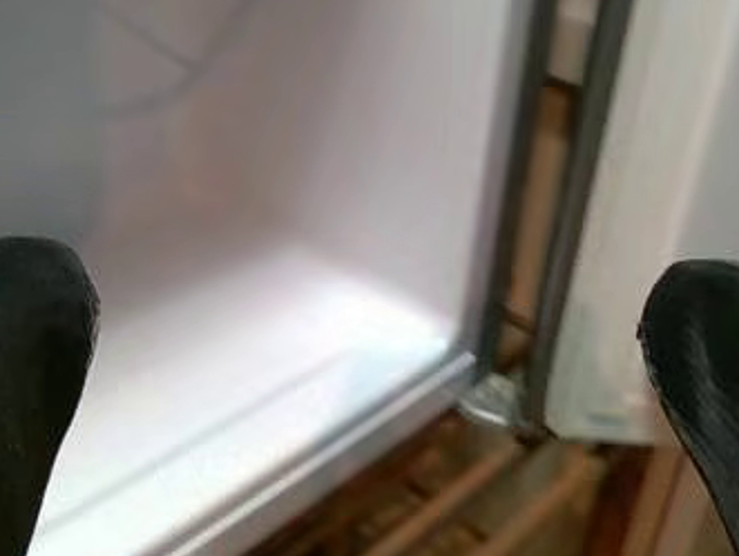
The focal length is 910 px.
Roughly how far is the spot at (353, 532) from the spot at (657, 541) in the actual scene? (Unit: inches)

9.9 inches

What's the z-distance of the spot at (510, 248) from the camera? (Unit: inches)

15.3 inches

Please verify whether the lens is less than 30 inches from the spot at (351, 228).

Yes

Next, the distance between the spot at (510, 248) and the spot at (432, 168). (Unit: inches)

1.9 inches

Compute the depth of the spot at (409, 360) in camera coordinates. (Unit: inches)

16.0 inches

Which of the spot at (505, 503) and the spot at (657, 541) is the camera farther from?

The spot at (657, 541)

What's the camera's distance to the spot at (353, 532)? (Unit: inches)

15.2 inches

